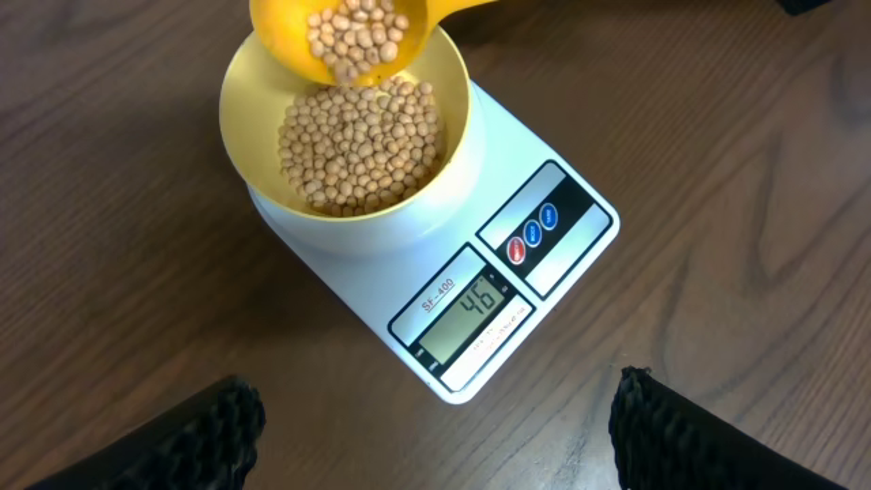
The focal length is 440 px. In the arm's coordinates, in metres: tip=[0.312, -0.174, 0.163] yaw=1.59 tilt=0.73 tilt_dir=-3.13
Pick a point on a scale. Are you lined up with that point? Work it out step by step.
Scale: at (553, 278)
Spot straight below the gripper: (435, 381)
Gap right in the image ≈ 0.068 m
Gap up in the image ≈ 0.059 m
Image right, in the arm's axes = (cos(yaw), sin(yaw)) = (cos(1.59), sin(1.59)) = (-0.019, 1.000)
Image up, in the arm's axes = (-sin(yaw), cos(yaw)) = (-1.000, -0.019)
Move = gap right × image right + gap up × image up = 0.068 × (-0.019, 1.000) + 0.059 × (-1.000, -0.019) = (-0.060, 0.067) m
Target = tip + move = (0.312, -0.174) + (-0.060, 0.067) = (0.252, -0.107) m
Distance to move = √((-0.060)² + 0.067²) = 0.090 m
Lined up (within 0.02 m)? 0.090 ≥ 0.02, so no
